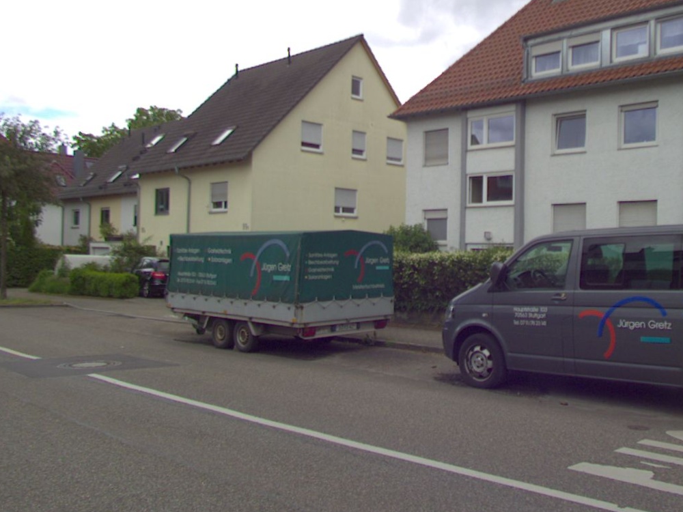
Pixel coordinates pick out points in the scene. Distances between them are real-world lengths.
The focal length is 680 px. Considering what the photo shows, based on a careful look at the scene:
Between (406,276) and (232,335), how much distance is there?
3970 millimetres

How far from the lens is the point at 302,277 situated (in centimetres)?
1084

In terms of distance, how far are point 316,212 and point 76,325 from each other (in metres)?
13.7

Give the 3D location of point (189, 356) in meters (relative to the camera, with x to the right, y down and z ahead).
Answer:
(-2.55, 1.65, 12.05)

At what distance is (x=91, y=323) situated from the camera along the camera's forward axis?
19460 mm

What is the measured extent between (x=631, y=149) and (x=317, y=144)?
15.4m

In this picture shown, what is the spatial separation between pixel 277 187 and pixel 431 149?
25.6 feet

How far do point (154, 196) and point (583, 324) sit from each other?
3001cm

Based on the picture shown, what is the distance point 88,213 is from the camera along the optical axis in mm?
49968

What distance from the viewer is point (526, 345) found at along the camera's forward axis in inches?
307

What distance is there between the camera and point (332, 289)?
11.2 meters

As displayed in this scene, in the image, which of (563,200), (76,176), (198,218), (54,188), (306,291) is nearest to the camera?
(306,291)

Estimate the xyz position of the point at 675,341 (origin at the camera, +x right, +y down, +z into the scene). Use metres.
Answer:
(3.34, 0.84, 6.49)

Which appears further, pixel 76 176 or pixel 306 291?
pixel 76 176

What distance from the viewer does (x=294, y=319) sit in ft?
35.5

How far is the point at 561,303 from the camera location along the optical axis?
7537 millimetres

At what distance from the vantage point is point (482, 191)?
73.2ft

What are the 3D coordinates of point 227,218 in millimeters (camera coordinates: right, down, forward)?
(-4736, -1552, 29686)

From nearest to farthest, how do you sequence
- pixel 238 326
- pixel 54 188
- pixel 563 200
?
pixel 238 326 < pixel 563 200 < pixel 54 188

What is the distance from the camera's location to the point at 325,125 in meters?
31.0

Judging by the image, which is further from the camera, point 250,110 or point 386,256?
point 250,110

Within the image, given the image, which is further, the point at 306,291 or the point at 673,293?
the point at 306,291

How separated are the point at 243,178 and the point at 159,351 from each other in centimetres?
1678
